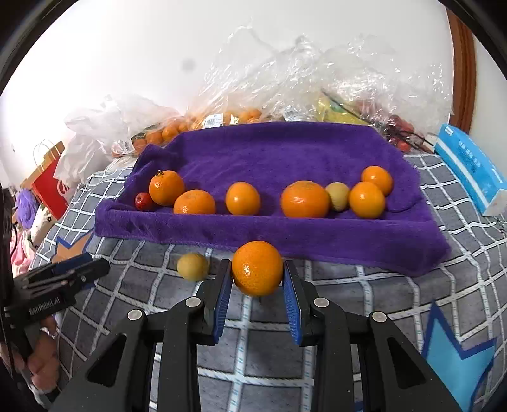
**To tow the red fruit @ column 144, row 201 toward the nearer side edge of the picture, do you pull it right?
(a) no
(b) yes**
a

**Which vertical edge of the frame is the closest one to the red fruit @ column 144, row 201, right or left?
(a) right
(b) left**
b

